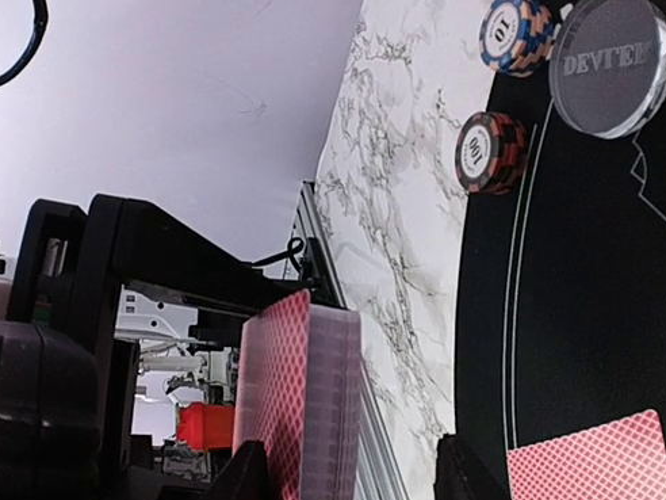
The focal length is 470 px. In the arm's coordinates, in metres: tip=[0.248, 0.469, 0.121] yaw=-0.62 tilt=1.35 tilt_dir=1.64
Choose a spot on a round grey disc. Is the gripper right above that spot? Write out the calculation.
Round grey disc: at (608, 68)
Where the gripper would land: (647, 415)
Gap right in the picture: about 0.023 m (measured in the arm's xy plane; from this camera angle, the point appears left of the landing spot)
Gap up in the picture: about 0.122 m
Picture right, in the arm's axes = (cos(yaw), sin(yaw)) = (cos(-0.62), sin(-0.62)) = (0.814, -0.581)
Picture up, in the arm's axes = (-sin(yaw), cos(yaw)) = (0.581, 0.814)
Move = gap right * picture right + gap up * picture up = 0.023 * (0.814, -0.581) + 0.122 * (0.581, 0.814) = (0.090, 0.086) m
New position = tip + move = (0.248, 0.469) + (0.090, 0.086) = (0.338, 0.555) m
Distance to move = sqrt(0.090^2 + 0.086^2) = 0.124 m
Lined up (within 0.02 m)? 0.124 >= 0.02, so no
